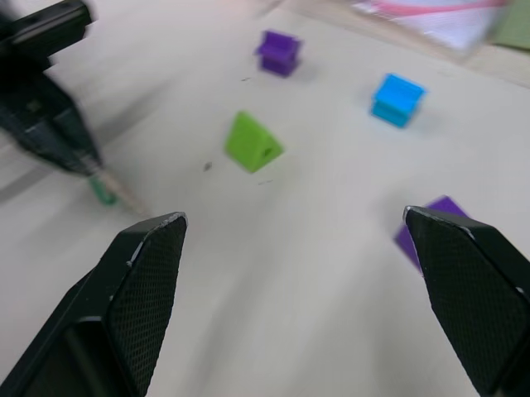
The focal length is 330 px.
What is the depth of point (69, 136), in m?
0.150
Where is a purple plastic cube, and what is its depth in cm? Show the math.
Pixel: (278, 50)
Edge pixels: (260, 46), (298, 60)
Apparent span = sqrt((298 - 260)^2 + (60 - 46)^2) = 40 px
Physical span ≈ 3.6 cm
Distance from the camera = focal length * physical span / apparent span = 330 * 3.6 / 40 = 29.7 cm
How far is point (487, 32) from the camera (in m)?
0.316
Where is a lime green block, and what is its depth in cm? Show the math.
Pixel: (252, 146)
Edge pixels: (232, 129), (270, 160)
Apparent span = sqrt((270 - 232)^2 + (160 - 129)^2) = 49 px
Physical span ≈ 3.4 cm
Distance from the camera = focal length * physical span / apparent span = 330 * 3.4 / 49 = 22.9 cm
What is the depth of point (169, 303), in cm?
8.5
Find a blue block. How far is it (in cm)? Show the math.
Pixel: (398, 97)
Edge pixels: (386, 120), (406, 80)
Apparent span = sqrt((406 - 386)^2 + (120 - 80)^2) = 45 px
Physical span ≈ 3.2 cm
Distance from the camera = focal length * physical span / apparent span = 330 * 3.2 / 45 = 23.5 cm
